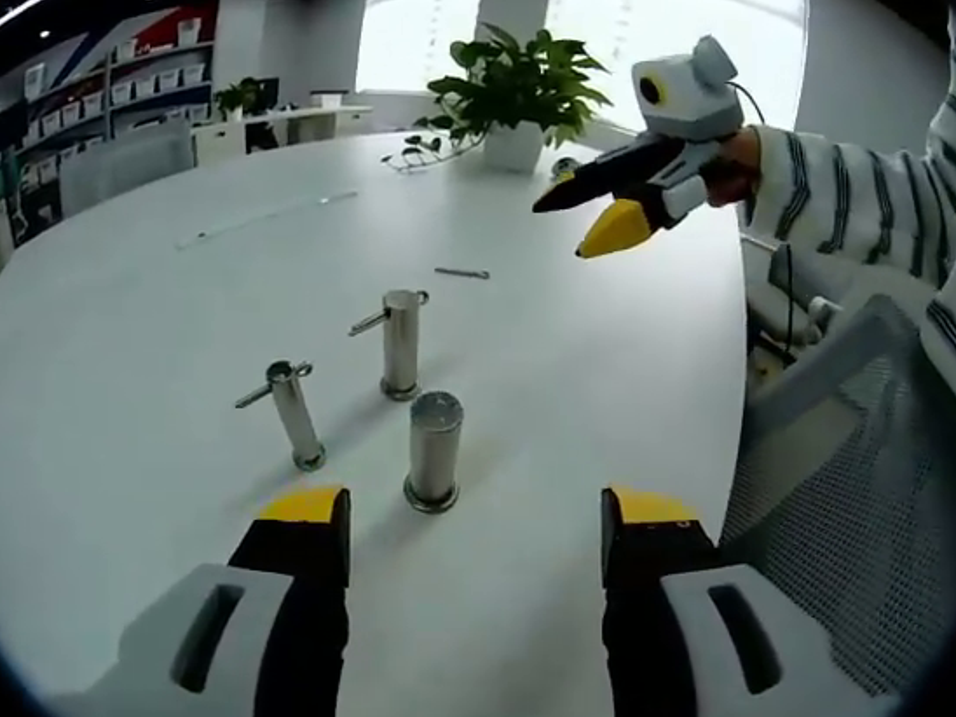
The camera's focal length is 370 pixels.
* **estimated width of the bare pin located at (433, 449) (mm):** 19
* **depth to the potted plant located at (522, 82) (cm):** 63.7
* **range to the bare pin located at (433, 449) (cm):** 13.3
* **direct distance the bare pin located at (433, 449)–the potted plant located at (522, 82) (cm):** 76.5
